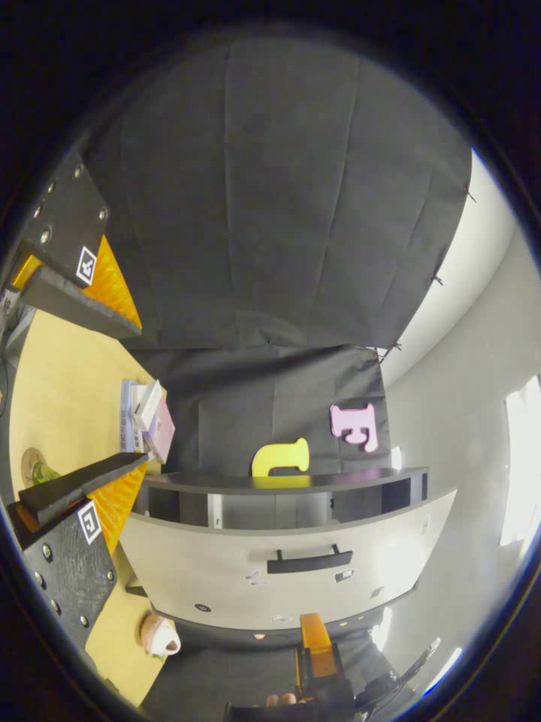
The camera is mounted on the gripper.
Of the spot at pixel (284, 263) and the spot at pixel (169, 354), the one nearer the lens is the spot at pixel (284, 263).
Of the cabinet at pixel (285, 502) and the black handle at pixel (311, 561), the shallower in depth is the black handle.
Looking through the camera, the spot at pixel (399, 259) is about 33 inches away.
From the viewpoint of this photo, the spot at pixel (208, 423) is 42 inches away.
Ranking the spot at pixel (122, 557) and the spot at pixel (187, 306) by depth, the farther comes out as the spot at pixel (187, 306).
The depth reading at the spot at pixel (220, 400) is 44 inches.
